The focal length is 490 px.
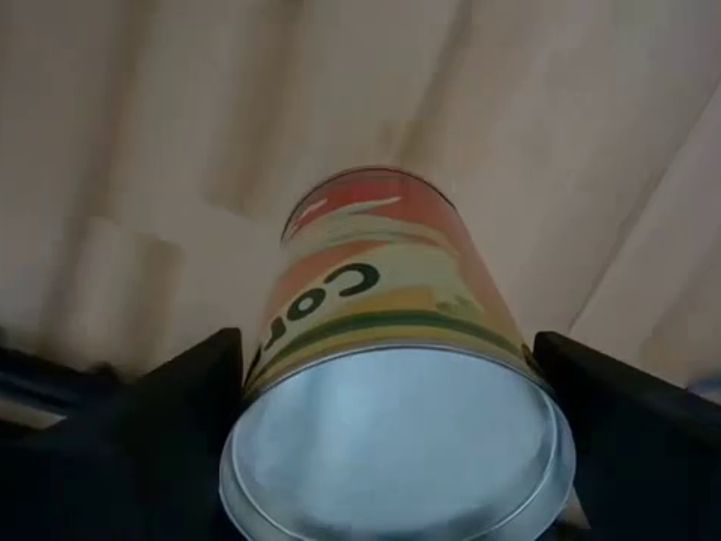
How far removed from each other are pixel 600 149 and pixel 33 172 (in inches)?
11.91

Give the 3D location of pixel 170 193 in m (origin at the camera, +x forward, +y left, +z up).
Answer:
(0.261, 0.103, 0.042)

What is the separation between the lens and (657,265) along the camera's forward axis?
0.935ft

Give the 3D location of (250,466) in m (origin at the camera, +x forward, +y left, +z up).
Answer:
(0.094, 0.022, -0.038)

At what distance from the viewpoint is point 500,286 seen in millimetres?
287

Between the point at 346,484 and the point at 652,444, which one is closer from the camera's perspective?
the point at 652,444

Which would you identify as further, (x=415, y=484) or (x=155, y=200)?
(x=155, y=200)

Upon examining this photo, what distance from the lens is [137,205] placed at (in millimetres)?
262

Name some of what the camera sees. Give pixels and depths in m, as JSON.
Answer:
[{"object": "orange-red can", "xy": [382, 286], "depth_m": 0.094}]

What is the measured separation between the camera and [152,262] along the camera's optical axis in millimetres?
273

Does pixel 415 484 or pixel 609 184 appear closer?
pixel 415 484

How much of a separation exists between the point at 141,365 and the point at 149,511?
256mm

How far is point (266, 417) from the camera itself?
0.302ft

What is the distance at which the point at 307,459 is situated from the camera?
0.096m

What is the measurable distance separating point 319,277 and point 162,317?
210mm

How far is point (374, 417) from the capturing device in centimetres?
9.5

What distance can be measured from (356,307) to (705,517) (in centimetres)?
5.9

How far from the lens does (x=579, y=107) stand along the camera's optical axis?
254mm
